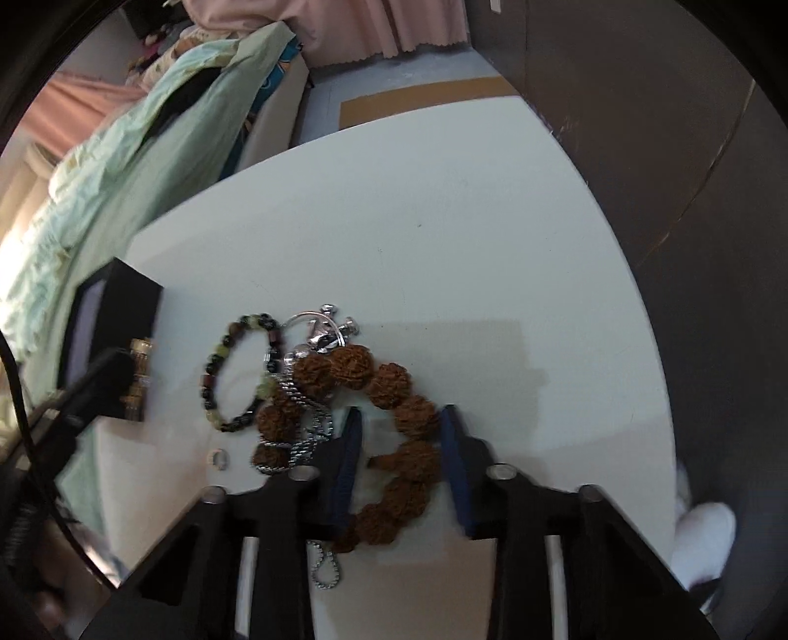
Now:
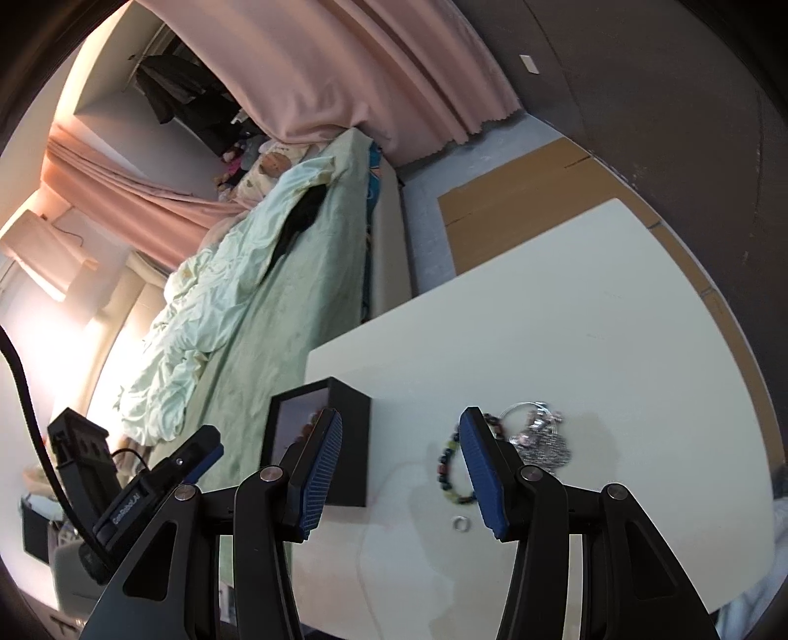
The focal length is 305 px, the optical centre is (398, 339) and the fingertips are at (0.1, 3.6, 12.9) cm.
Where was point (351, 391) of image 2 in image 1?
[139, 278]
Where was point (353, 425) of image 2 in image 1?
[135, 319]
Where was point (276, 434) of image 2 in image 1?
[77, 331]
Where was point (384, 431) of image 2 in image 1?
[168, 329]
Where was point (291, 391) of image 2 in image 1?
[90, 278]
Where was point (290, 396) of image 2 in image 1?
[89, 284]
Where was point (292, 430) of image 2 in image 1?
[87, 325]
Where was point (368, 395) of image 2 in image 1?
[159, 283]
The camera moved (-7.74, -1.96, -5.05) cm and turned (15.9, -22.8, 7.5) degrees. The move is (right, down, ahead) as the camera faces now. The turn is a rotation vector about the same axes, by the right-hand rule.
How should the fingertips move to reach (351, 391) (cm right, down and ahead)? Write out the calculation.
Same point in image 1: (139, 278)
Lens distortion: too large to triangulate
Estimated depth ~ 28.9 cm
Right of the camera = (x - centre x) * depth / focal length = (351 - 398) * 28.9 / 305 = -4.5 cm
Down from the camera = (y - centre y) * depth / focal length = (391 - 339) * 28.9 / 305 = 4.9 cm
Offset = (right, down, depth) - fingertips = (-4.5, 4.9, 28.9) - (0.1, 3.6, 12.9) = (-4.6, 1.3, 16.0) cm
Between the fingers? no
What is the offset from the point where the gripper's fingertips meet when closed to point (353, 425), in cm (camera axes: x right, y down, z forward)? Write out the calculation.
Same point in image 1: (135, 319)
Lens distortion: too large to triangulate
Estimated depth ~ 27.6 cm
Right of the camera ~ -4.2 cm
Down from the camera ~ 8.1 cm
Offset = (right, down, depth) - fingertips = (-4.2, 8.1, 27.6) - (0.1, 3.6, 12.9) = (-4.3, 4.5, 14.7) cm
Between the fingers? no
